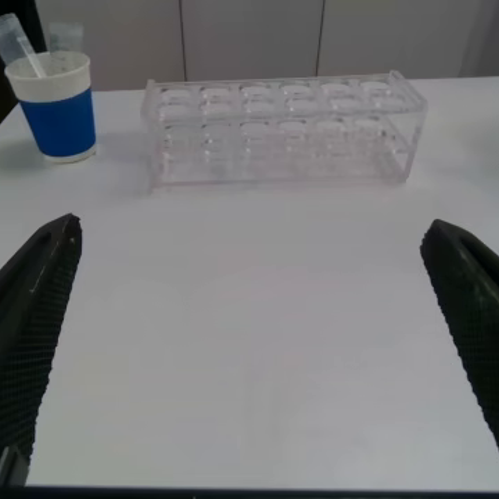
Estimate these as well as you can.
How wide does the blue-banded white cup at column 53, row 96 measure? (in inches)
~2.5 in

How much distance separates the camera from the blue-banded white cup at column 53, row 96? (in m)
~0.406 m

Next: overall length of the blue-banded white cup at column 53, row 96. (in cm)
~10.4 cm

